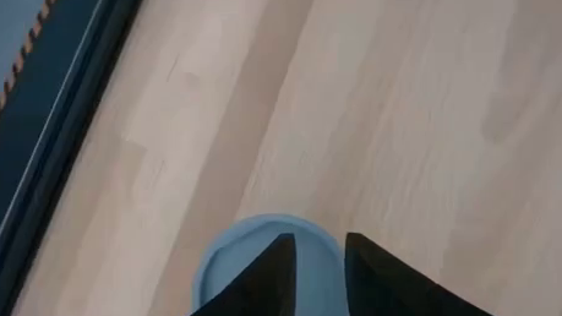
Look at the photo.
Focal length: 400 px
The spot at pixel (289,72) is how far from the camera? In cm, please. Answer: about 26.3 centimeters
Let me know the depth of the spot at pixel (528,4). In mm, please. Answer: about 251 millimeters
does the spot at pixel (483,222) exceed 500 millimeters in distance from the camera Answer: no
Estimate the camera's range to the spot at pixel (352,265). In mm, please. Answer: about 93 millimeters
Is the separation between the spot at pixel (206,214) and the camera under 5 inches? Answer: no
